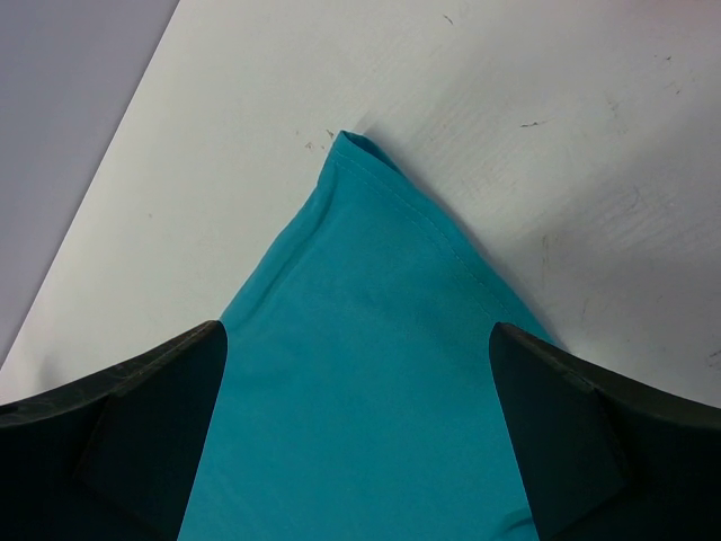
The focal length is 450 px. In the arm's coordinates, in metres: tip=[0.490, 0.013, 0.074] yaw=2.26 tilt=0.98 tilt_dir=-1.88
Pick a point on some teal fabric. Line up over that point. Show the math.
Teal fabric: at (358, 427)
Going straight down, the gripper lands at: (444, 299)
Gap right in the image ≈ -0.048 m
Gap up in the image ≈ -0.074 m
Image right, in the arm's axes = (cos(yaw), sin(yaw)) = (cos(2.26), sin(2.26)) = (-0.636, 0.772)
Image up, in the arm's axes = (-sin(yaw), cos(yaw)) = (-0.772, -0.636)
Move = gap right × image right + gap up × image up = -0.048 × (-0.636, 0.772) + (-0.074) × (-0.772, -0.636) = (0.088, 0.010) m
Target = tip + move = (0.490, 0.013) + (0.088, 0.010) = (0.578, 0.023) m
Distance to move = √(0.088² + 0.010²) = 0.089 m
Lined up before moving (within 0.02 m)? 0.089 ≥ 0.02, so no
